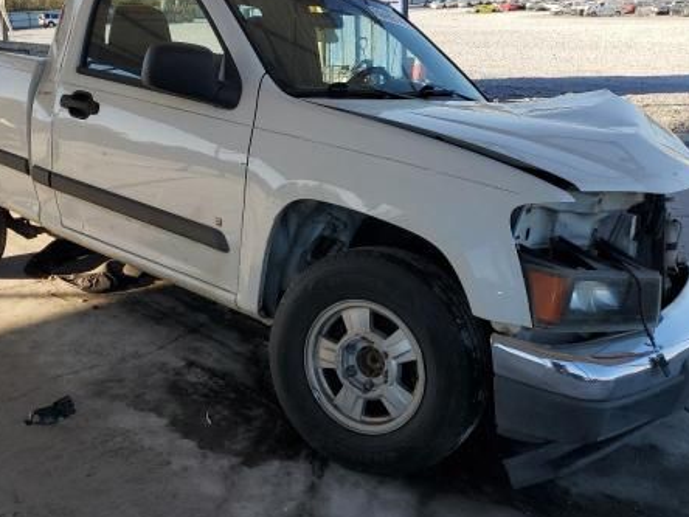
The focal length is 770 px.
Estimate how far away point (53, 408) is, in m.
3.242
